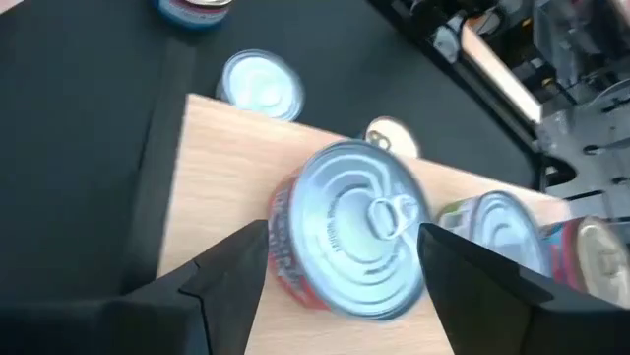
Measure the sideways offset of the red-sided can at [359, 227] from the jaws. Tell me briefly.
Probably 0.010 meters right.

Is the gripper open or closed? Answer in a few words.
It is open.

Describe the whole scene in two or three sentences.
A gripper with black fingers is over a light wooden board, with a large silver-topped can between its fingers. Several other cans are around it, some near the board's edges and others further off on a dark surface. The background at the upper right is cluttered and blurry.

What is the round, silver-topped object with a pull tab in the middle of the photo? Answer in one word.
Can

